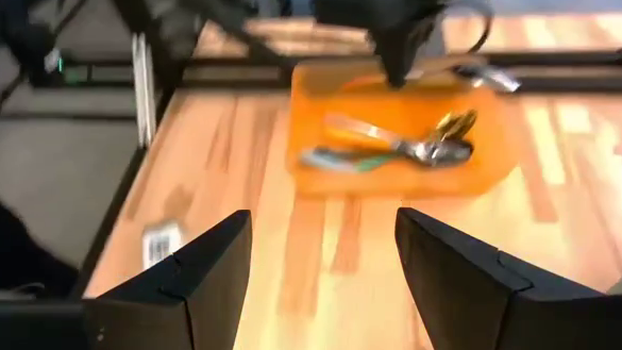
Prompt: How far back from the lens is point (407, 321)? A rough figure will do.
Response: About 36 cm

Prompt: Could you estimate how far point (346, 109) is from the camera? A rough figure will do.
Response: About 52 cm

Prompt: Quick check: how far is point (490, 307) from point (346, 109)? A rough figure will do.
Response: About 47 cm

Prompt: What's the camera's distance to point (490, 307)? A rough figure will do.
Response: About 7 cm

